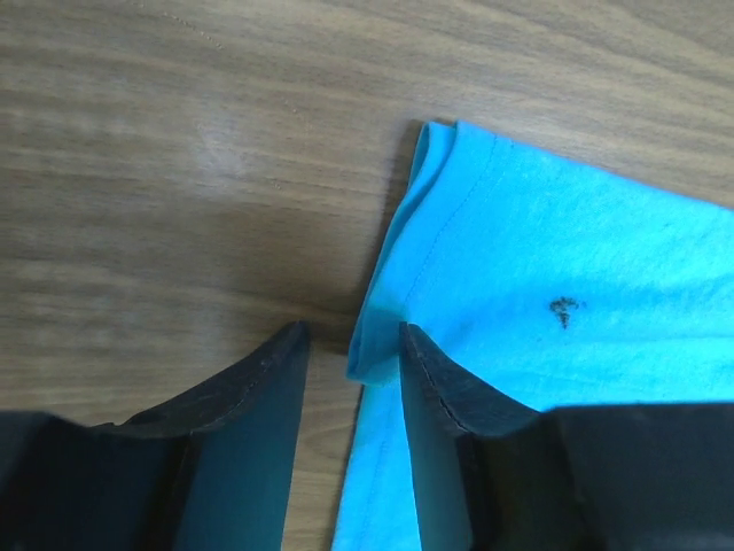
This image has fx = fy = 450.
**Question:** Report the depth value at the point at (x=166, y=309). I need it in centimetres. Tell me briefly.
**Answer:** The depth is 14.2 centimeters.

**Question:** Report the depth value at the point at (x=321, y=57). I need it in centimetres. Tell me briefly.
**Answer:** The depth is 12.8 centimeters.

**Question:** Report the depth value at the point at (x=357, y=124). I need it in centimetres. Tell me briefly.
**Answer:** The depth is 13.5 centimeters.

**Question:** Report the depth value at the point at (x=374, y=227). I need it in centimetres. Tell me briefly.
**Answer:** The depth is 14.6 centimeters.

**Question:** Report the depth value at the point at (x=23, y=342). I need it in centimetres. Tell me briefly.
**Answer:** The depth is 13.7 centimeters.

**Question:** Report the depth value at the point at (x=657, y=356). I need it in centimetres. Tell me briefly.
**Answer:** The depth is 17.4 centimeters.

**Question:** What's the z-distance of the point at (x=63, y=106) from the camera (centimetres)? Tell me briefly.
**Answer:** I'd estimate 12.0 centimeters.

